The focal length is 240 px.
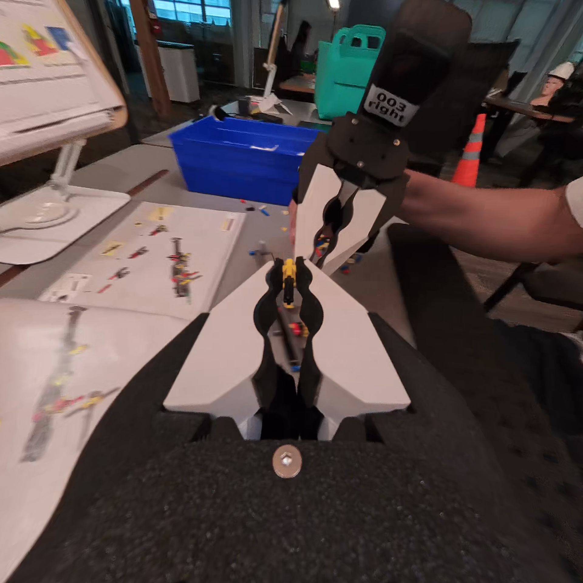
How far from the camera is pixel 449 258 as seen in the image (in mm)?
385

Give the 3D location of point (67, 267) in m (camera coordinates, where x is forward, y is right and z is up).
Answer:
(0.327, -0.299, 0.033)

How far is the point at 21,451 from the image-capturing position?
7.17 inches

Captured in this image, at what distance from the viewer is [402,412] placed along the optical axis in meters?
0.064

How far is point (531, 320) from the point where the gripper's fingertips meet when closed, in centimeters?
168.7

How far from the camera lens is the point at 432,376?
7.2cm

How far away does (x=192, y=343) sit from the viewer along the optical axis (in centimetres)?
8.3

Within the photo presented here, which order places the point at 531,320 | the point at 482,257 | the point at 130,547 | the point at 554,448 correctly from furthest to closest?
1. the point at 531,320
2. the point at 482,257
3. the point at 554,448
4. the point at 130,547

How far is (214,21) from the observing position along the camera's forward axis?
492.0 centimetres

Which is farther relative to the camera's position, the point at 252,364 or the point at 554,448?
the point at 554,448

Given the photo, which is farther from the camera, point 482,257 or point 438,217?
point 482,257

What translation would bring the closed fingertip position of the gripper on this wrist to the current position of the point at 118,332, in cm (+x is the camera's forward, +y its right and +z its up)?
(9.5, -17.5, -5.5)

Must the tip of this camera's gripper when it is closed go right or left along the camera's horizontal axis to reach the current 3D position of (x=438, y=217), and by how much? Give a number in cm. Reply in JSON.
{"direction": "right", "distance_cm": 19.7}

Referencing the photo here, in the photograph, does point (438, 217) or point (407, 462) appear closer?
point (407, 462)

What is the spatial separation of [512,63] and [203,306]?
7.472 metres

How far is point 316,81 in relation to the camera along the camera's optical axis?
1.272m

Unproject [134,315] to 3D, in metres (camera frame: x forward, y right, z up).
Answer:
(0.261, -0.167, -0.026)

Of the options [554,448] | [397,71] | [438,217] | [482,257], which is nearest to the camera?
[397,71]

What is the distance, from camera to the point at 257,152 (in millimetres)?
432

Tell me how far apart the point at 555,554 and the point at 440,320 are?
19.0cm

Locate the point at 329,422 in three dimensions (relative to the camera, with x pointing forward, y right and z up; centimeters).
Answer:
(21.5, 3.3, -11.5)

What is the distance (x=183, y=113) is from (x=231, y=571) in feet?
16.584

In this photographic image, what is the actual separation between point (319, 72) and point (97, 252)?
139.3 centimetres

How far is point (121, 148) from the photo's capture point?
239.5cm

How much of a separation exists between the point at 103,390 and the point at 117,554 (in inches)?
8.98

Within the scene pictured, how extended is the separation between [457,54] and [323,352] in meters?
0.182

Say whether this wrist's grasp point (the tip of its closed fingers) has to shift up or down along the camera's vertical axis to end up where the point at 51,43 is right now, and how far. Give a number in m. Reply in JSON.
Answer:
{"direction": "up", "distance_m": 0.311}
